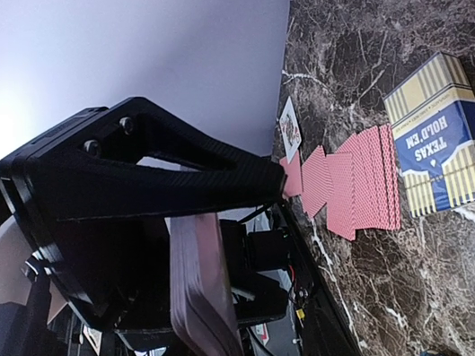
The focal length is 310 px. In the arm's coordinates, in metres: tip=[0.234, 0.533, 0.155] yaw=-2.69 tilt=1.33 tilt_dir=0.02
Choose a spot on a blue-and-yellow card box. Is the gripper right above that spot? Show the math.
Blue-and-yellow card box: pixel (441, 136)
Where the gripper would land: (259, 322)
Offset right in the picture: about -0.037 m (measured parallel to the ground, though from here the point appears right of the landing spot)
Offset up in the picture: about 0.067 m
Picture right, in the arm's axes = (cos(yaw), sin(yaw)) = (cos(-2.69), sin(-2.69)) = (-0.900, -0.436)
Picture up, in the arm's axes = (-sin(yaw), cos(yaw)) = (0.436, -0.900)
Move = offset right * picture right + offset up * picture up = -0.037 * (-0.900, -0.436) + 0.067 * (0.436, -0.900) = (0.063, -0.044) m
New position = tip + move = (0.234, 0.533) + (0.063, -0.044) = (0.297, 0.489) m
Length of the move = sqrt(0.063^2 + (-0.044)^2) = 0.077 m
Lined up (within 0.02 m)? 0.077 >= 0.02, so no
